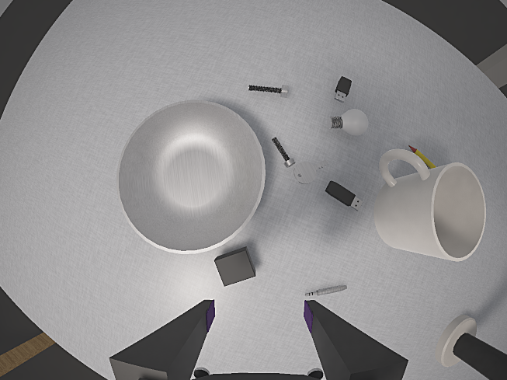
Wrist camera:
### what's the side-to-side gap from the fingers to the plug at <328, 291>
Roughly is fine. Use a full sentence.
The sideways correction needed to align the end effector with the plug at <328, 291> is 8 centimeters right.

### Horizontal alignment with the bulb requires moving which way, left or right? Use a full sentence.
To bring the tool in line with the bulb, nudge it right.

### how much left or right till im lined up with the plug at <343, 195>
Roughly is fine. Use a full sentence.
The left/right gap between the gripper fingers and the plug at <343, 195> measures 9 centimeters right.

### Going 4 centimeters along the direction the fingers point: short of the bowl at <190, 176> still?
Yes.

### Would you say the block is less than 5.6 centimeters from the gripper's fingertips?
No.

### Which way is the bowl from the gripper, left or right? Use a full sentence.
Relative to my fingers, the bowl is on my left.

